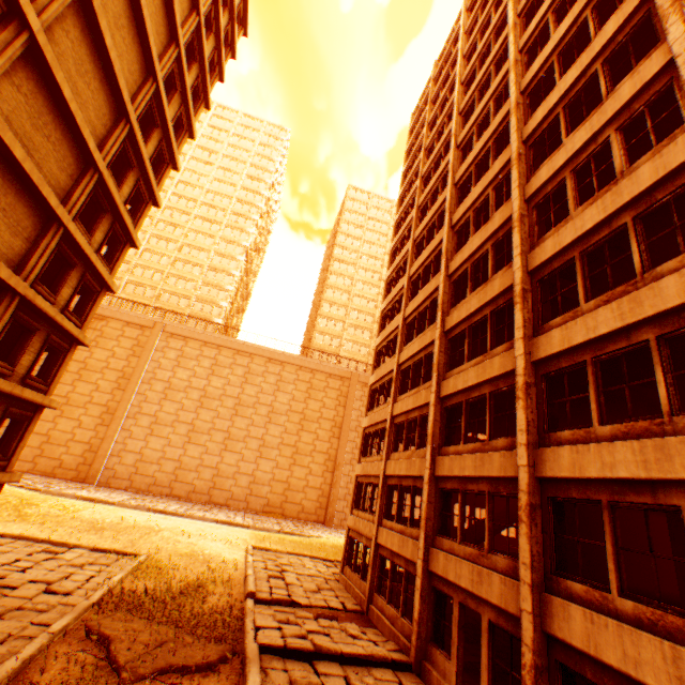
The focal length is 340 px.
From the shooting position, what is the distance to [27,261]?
39.3 feet

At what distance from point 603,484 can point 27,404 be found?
1952 centimetres

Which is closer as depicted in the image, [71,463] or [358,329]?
[71,463]

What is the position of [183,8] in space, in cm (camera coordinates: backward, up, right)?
(-1761, 1720, -817)

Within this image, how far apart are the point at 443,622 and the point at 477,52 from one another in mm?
28362

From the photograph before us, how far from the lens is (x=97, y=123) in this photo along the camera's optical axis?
13711 mm

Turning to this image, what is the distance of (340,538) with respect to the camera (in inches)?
1196

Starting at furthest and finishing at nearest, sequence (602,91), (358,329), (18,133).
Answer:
(358,329), (18,133), (602,91)

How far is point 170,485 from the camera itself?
36.2 m

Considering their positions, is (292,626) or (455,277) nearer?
(292,626)

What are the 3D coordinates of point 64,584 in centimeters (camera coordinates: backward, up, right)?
(-1282, -907, -1040)

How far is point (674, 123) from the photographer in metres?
9.12

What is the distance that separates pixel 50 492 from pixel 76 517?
6459mm

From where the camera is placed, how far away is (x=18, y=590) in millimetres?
11797

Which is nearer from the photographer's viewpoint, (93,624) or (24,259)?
(93,624)

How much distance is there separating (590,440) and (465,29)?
30.4m

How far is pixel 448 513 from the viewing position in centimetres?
1161

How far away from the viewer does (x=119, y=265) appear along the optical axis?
18031 millimetres

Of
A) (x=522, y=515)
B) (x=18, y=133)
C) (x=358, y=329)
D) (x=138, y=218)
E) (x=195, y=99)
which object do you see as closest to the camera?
(x=522, y=515)

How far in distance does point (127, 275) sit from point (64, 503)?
37.8m

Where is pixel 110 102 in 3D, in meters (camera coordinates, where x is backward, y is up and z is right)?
(-14.12, 9.90, -9.55)

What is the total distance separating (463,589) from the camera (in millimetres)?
9828

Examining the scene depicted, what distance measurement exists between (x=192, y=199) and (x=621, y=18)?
204 feet
